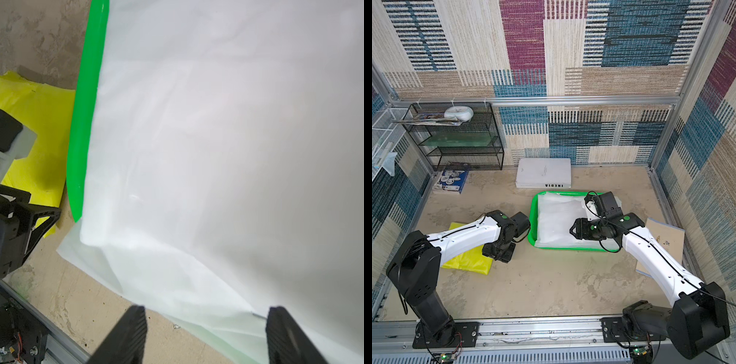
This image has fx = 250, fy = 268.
Q1. Which way should I jog the tool to line it up with the white translucent sheet @ 277,136, left or right?
A1. right

Q2. How far does the hand need to go straight ahead to be even with the white translucent sheet @ 277,136? Give it in metres. Just the number.
A2. 0.04

Q3. My hand camera: how far up or down to the white translucent sheet @ 277,136 from my aim? Give it in metres. Just the number. Count down as positive.
A3. -0.06

